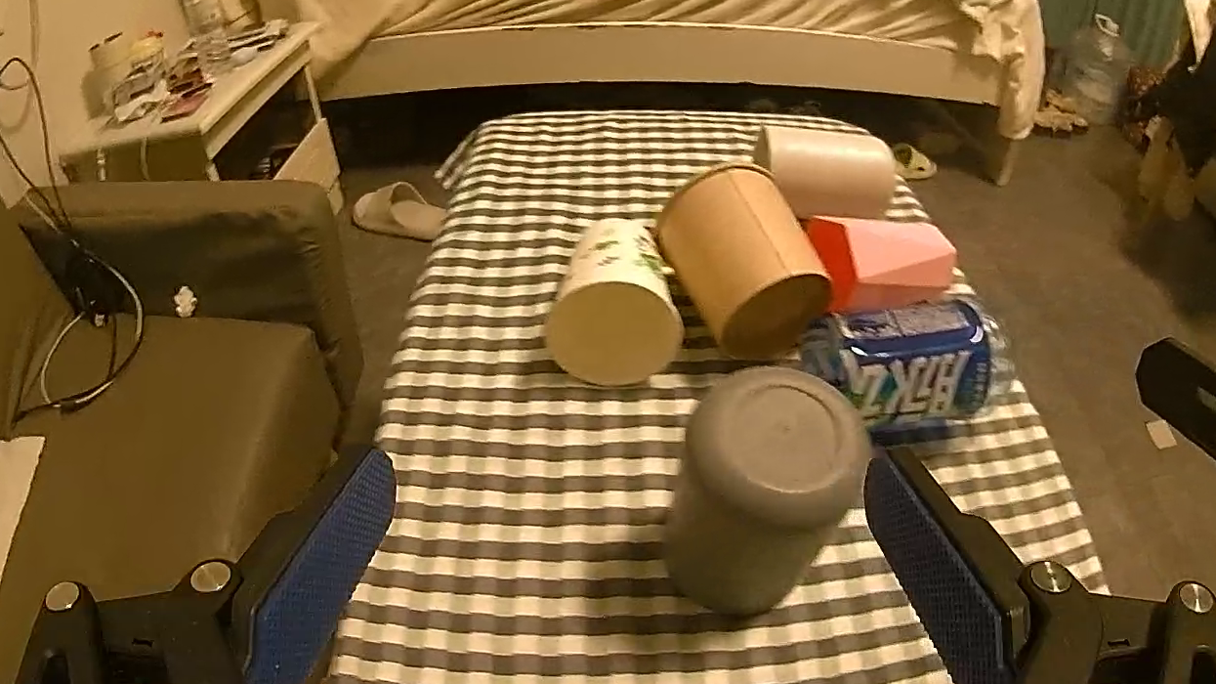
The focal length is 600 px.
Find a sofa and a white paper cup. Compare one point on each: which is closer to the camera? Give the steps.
Sofa: at (195, 429), depth ~ 51.5 cm
White paper cup: at (617, 314), depth ~ 30.7 cm
Depths: 30.7 < 51.5
Closer to the camera: white paper cup
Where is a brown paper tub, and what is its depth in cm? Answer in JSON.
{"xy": [744, 275], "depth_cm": 31.0}
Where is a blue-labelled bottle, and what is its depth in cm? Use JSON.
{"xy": [905, 377], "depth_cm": 26.9}
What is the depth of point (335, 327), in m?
0.700
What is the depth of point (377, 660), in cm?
21.0
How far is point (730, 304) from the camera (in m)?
0.311
